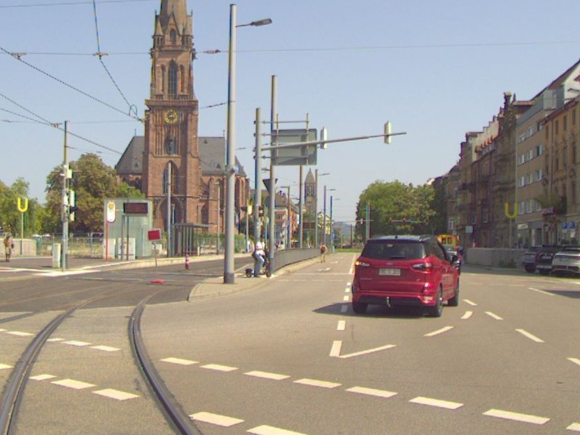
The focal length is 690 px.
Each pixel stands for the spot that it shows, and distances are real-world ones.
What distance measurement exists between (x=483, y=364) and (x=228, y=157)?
15.8m

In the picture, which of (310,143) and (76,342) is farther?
(310,143)

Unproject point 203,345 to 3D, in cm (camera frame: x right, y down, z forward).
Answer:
(-115, 162, 894)

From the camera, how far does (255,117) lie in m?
29.9

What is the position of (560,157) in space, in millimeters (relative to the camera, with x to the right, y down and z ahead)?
(26793, -5717, 74262)

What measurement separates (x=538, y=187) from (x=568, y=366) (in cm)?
7450

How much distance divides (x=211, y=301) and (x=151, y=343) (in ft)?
19.4

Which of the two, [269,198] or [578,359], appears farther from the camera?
[269,198]

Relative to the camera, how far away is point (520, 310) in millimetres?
14013

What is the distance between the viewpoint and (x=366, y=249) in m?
14.0

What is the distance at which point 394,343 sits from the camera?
31.4 feet

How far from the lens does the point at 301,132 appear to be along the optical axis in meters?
30.0

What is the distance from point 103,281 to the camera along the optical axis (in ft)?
66.6

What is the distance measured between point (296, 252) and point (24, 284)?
31899 millimetres

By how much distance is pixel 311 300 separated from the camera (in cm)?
1538

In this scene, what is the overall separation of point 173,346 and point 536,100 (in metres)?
81.8

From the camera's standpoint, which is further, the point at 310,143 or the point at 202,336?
the point at 310,143

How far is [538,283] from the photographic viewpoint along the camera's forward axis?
2231cm

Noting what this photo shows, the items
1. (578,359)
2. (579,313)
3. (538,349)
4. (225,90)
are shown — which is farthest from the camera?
(225,90)

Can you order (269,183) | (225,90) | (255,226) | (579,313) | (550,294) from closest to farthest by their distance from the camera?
(579,313)
(550,294)
(225,90)
(255,226)
(269,183)

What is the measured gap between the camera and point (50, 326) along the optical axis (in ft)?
33.1

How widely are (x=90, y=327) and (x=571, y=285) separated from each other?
16.2 metres

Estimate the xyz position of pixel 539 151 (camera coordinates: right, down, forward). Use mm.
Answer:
(27424, -7087, 82090)
